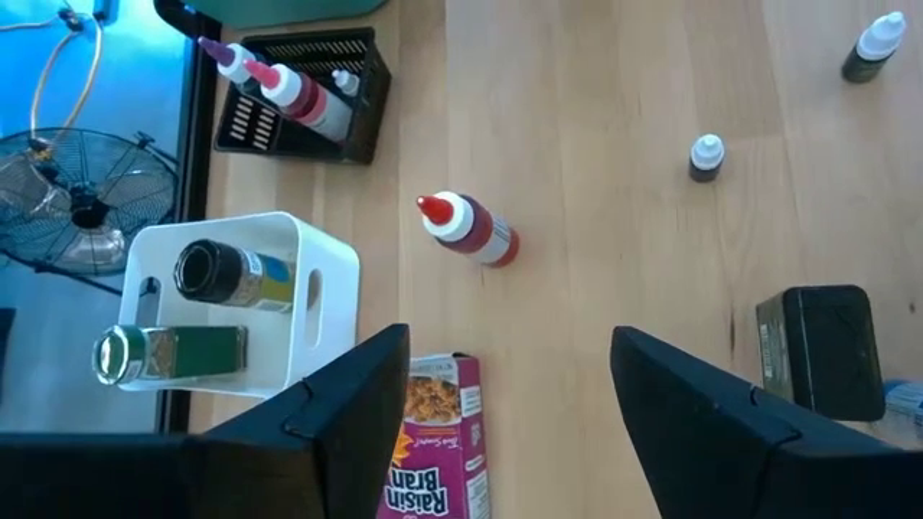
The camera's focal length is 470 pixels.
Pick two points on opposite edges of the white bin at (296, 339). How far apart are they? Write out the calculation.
Physical size ≈ 20.9 cm
Opposite edges: (123, 296), (356, 309)
Size in the image = √((356 - 123)² + (309 - 296)²) = 233 px
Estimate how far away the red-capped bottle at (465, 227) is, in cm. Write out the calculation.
Physical size ≈ 3.1 cm
Opposite edges: (455, 250), (478, 203)
Size in the image = √((478 - 455)² + (250 - 203)²) = 52 px
Depth = focal length · physical size / size in the image = 470 · 3.1 / 52 = 28.0 cm
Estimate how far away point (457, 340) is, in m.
0.359
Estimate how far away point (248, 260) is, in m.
0.346
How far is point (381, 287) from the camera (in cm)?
39.4
